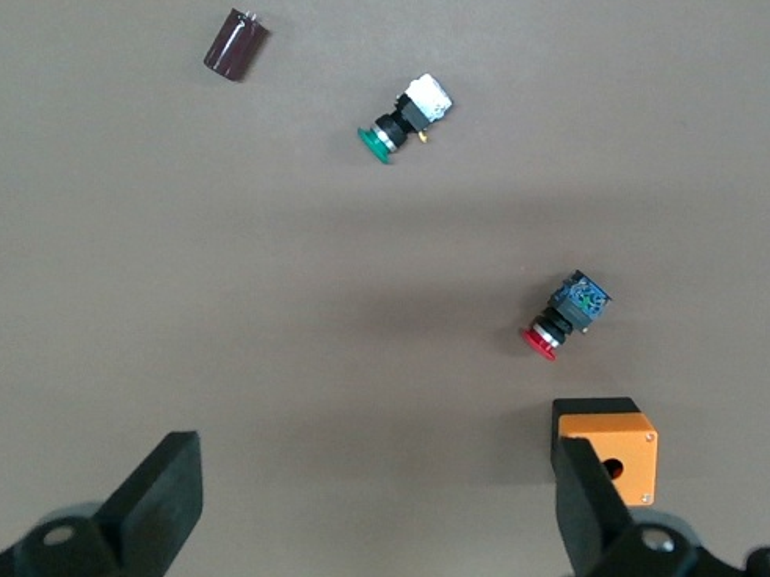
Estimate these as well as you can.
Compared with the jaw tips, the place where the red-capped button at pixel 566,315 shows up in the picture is higher.
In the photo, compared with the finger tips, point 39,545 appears lower.
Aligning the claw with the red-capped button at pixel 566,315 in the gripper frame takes 13.8 cm right and 5.8 cm down.
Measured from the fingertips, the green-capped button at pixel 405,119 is 36.6 cm away.
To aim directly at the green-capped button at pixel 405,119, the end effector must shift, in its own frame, up.
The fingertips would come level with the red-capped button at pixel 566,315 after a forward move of 35.7 cm.
